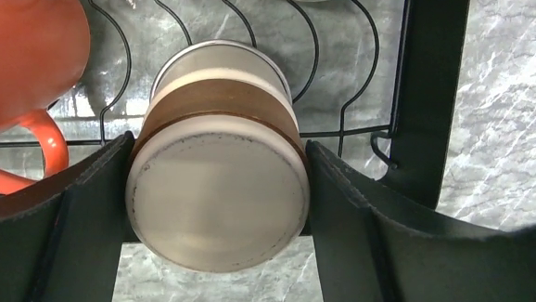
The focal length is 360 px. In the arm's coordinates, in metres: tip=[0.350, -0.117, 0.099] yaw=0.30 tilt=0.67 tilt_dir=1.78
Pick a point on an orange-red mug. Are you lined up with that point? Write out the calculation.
Orange-red mug: pixel (15, 45)
Where the gripper would land if lowered vertically: (223, 146)
Gap right in the picture ≈ -0.079 m
Gap up in the picture ≈ 0.040 m
Picture right, in the arm's axes = (cos(yaw), sin(yaw)) = (cos(0.30), sin(0.30)) = (0.955, 0.296)
Picture up, in the arm's axes = (-sin(yaw), cos(yaw)) = (-0.296, 0.955)
Move = gap right · picture right + gap up · picture up = -0.079 · (0.955, 0.296) + 0.040 · (-0.296, 0.955) = (-0.087, 0.015) m
Goal = tip + move = (0.350, -0.117) + (-0.087, 0.015) = (0.263, -0.102) m
Distance to move = √((-0.087)² + 0.015²) = 0.088 m
Lined up (within 0.02 m)? 0.088 ≥ 0.02, so no
